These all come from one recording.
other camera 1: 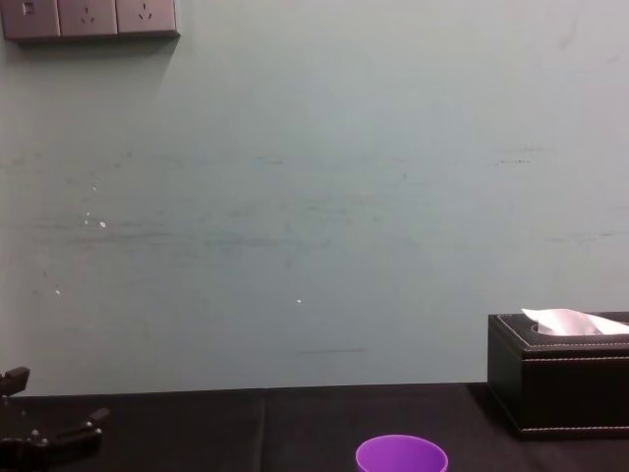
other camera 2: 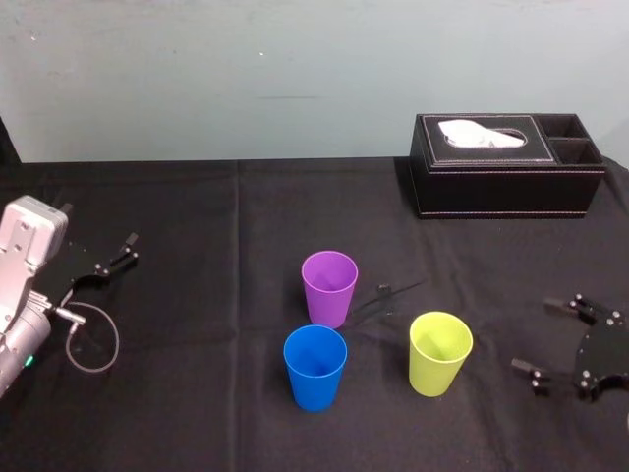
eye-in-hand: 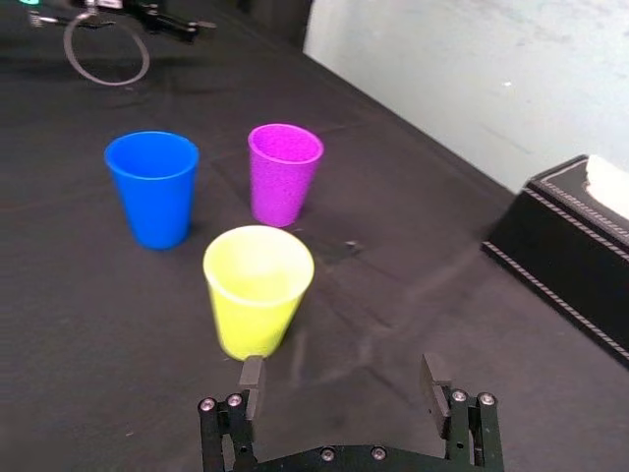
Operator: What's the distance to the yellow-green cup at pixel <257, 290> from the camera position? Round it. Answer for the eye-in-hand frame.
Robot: 28 centimeters, roughly.
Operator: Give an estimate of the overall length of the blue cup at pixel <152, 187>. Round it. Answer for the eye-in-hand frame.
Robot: 9 centimeters end to end.
